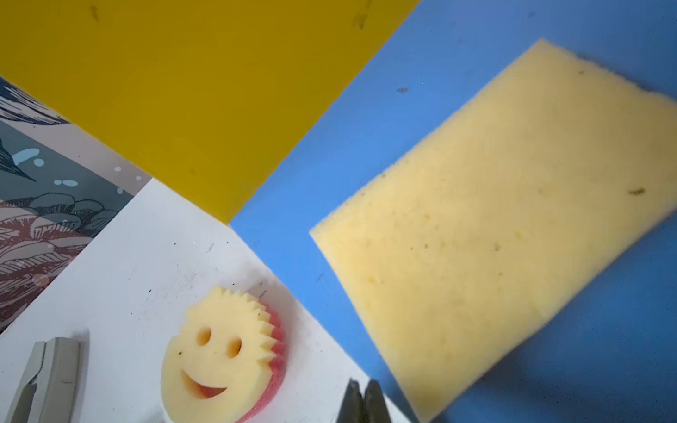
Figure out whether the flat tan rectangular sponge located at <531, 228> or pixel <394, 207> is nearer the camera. The flat tan rectangular sponge located at <531, 228>.
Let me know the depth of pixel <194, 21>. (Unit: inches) Approximately 4.8 inches.
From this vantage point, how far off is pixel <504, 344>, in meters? Approximately 0.093 meters.
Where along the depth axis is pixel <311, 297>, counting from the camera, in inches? Approximately 5.2 inches.
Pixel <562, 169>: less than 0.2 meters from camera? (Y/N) Y.
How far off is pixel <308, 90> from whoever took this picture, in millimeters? Approximately 167 millimeters.
